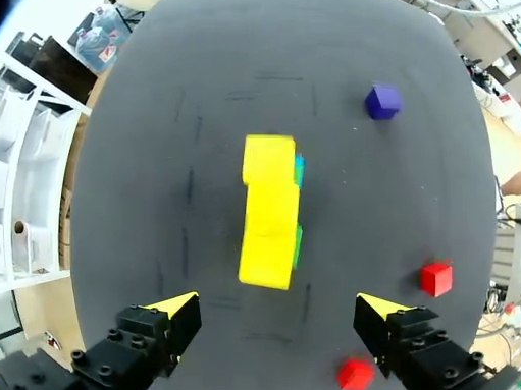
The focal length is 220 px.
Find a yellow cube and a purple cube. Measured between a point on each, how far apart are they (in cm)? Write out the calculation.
Yellow cube: at (269, 155), depth ≈ 12.7 cm
Purple cube: at (382, 101), depth ≈ 18.9 cm
Difference in the image plane ≈ 15.1 cm
Depth difference = 18.9 - 12.7 = 6.2 cm
Distance = √(difference in the image plane² + depth difference²) = √(15.1² + 6.2²) = 16.3 cm
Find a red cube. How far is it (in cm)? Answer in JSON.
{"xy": [436, 274], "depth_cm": 18.4}
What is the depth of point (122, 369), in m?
0.038
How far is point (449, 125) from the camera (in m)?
0.221
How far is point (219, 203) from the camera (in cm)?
21.5
